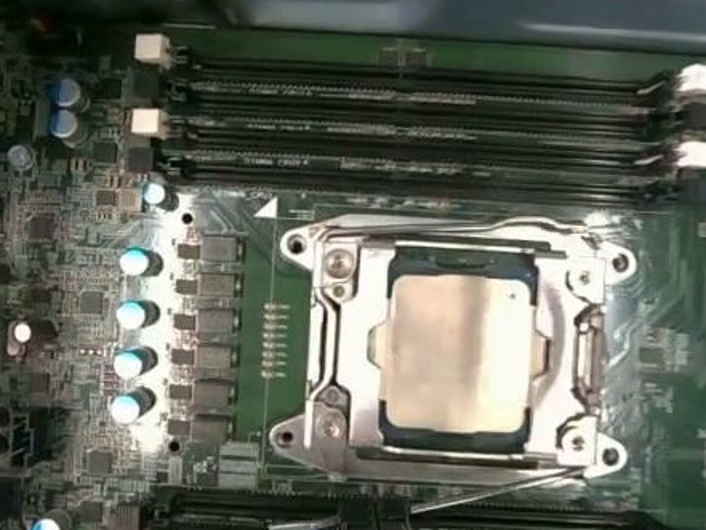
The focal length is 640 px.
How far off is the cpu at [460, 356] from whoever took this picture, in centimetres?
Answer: about 17.7 cm
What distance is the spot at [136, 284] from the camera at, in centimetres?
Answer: about 18.2 cm
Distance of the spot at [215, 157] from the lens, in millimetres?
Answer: about 183 mm
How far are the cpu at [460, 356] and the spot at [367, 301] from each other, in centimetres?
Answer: about 3.0 cm
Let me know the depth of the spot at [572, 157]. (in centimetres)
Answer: about 18.6 cm
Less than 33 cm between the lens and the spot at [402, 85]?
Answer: yes
